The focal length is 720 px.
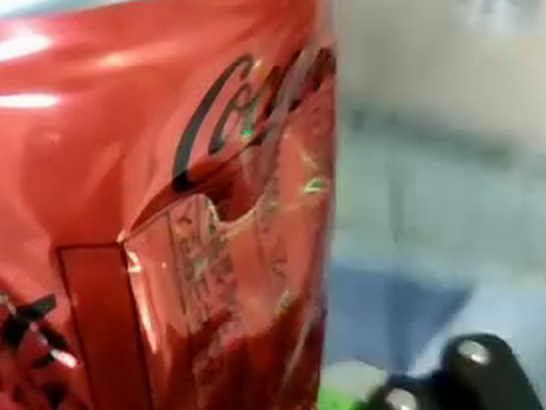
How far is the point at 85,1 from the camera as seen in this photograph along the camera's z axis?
7.1 cm

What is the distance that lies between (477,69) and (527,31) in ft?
0.10

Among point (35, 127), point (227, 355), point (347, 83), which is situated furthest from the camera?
point (347, 83)

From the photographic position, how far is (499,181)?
1.116ft

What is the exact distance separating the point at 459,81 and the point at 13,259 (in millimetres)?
300

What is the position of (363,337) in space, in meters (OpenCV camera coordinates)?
(0.056, 0.080, 0.443)

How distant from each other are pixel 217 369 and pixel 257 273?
1.4 cm

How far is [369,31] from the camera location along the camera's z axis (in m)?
0.33

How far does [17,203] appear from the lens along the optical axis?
0.258 feet

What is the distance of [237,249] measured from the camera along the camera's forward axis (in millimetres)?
94

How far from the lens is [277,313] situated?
0.10 m

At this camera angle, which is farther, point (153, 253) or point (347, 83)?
point (347, 83)

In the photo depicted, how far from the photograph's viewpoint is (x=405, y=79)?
345mm

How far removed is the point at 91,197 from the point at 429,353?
1.329ft

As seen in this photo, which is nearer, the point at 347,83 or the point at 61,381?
the point at 61,381

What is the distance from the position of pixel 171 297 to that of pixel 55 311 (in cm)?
1.4

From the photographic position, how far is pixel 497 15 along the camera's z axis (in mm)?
329

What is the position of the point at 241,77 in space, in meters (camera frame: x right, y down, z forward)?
(-0.004, -0.015, 0.085)

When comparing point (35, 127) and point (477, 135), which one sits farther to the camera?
point (477, 135)

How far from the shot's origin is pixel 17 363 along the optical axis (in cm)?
9.0

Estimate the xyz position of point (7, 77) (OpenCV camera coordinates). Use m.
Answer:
(-0.028, -0.013, 0.072)

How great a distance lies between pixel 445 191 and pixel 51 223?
0.838 feet

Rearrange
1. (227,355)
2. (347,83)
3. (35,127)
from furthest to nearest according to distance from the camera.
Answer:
(347,83) > (227,355) > (35,127)
